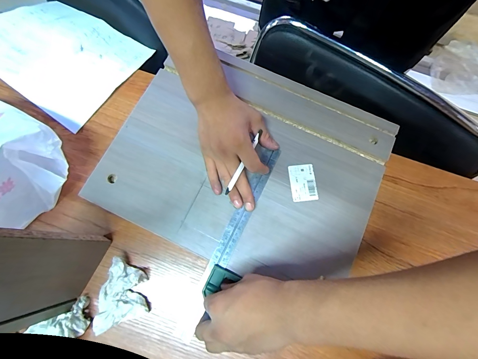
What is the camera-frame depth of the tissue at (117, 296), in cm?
35.5
